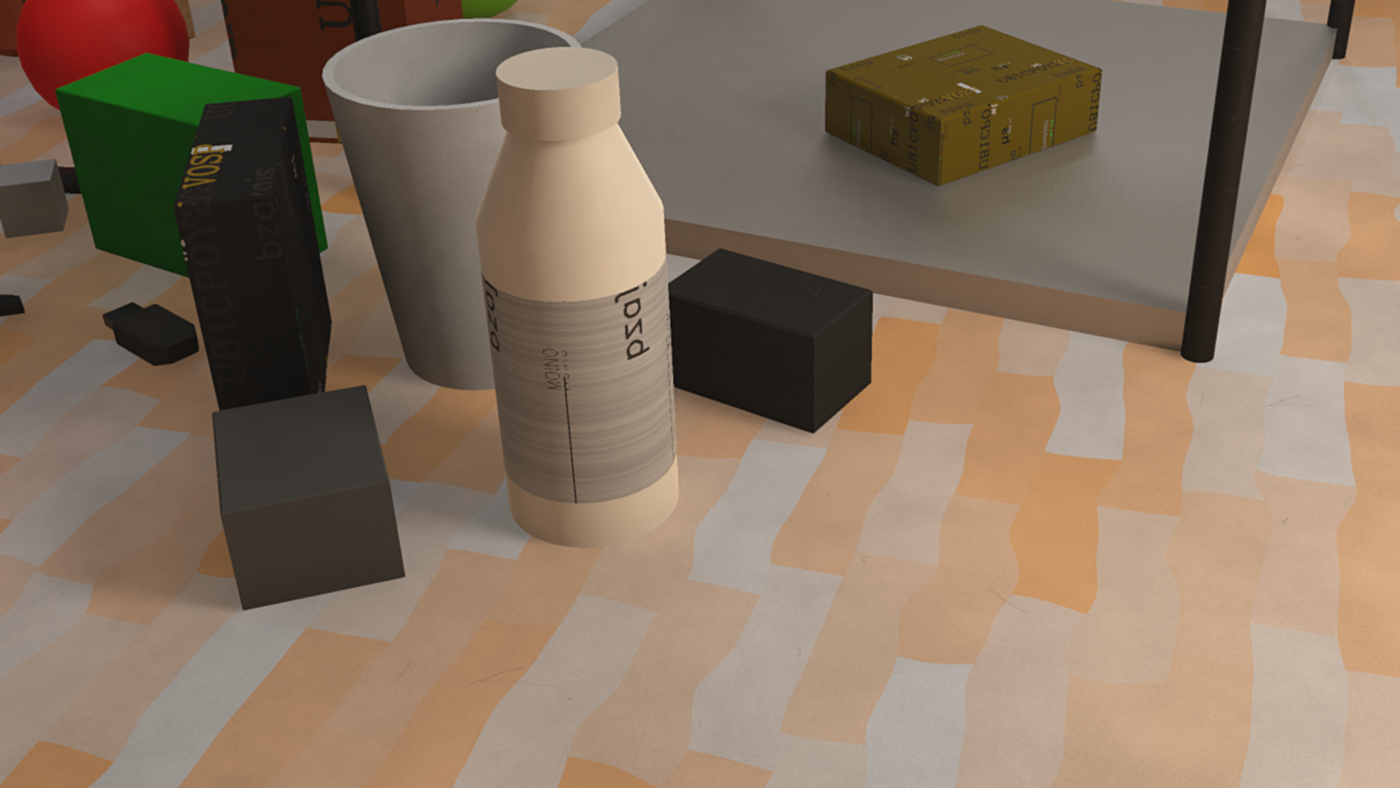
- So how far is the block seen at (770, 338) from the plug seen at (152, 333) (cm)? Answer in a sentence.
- The distance separating the block seen at (770, 338) and the plug seen at (152, 333) is roughly 21.1 centimetres.
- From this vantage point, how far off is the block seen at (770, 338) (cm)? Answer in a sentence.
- In camera coordinates, the block seen at (770, 338) has a depth of 48.4 centimetres.
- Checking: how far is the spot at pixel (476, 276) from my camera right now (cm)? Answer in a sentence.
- The camera sees the spot at pixel (476, 276) at a depth of 49.5 centimetres.
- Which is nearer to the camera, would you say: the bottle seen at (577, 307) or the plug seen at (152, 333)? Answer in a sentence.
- The nearer to the camera, of the bottle seen at (577, 307) and the plug seen at (152, 333), is the bottle.
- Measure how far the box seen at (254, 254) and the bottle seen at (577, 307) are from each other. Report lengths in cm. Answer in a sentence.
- The vector from the box seen at (254, 254) to the bottle seen at (577, 307) has a length of 11.1 centimetres.
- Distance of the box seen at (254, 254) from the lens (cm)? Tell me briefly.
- The depth of the box seen at (254, 254) is 46.3 centimetres.
